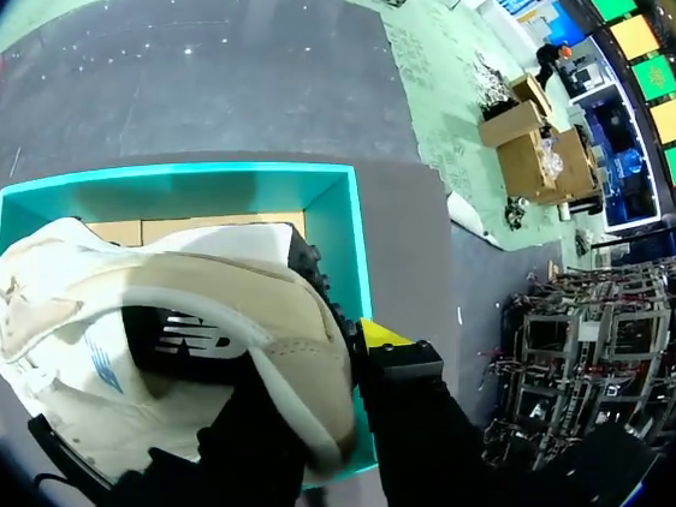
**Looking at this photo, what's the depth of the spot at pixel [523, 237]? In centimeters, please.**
190.0 cm.

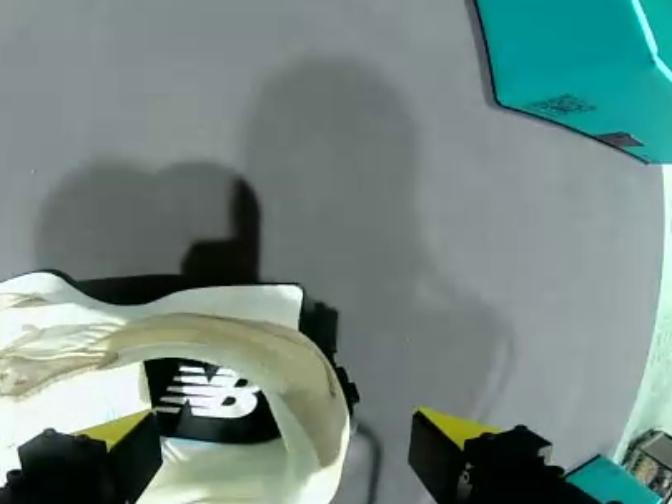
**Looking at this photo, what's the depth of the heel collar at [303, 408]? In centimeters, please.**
11.0 cm.

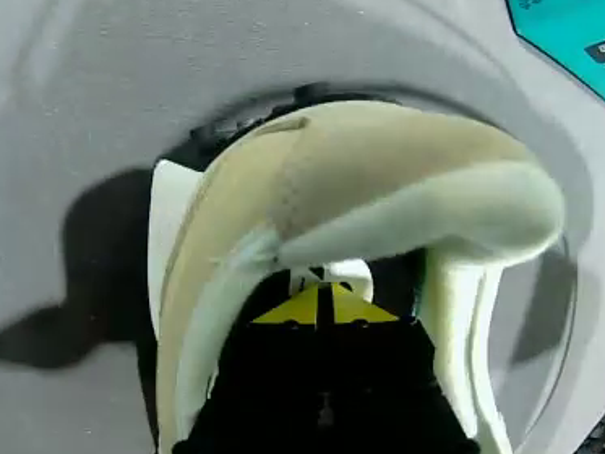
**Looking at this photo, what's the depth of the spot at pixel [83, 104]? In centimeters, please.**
11.5 cm.

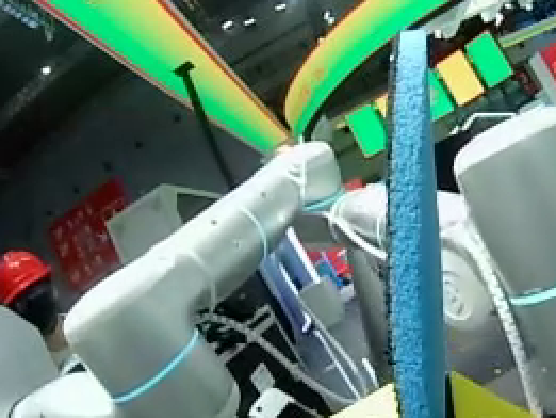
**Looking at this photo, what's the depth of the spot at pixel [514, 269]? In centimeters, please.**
25.2 cm.

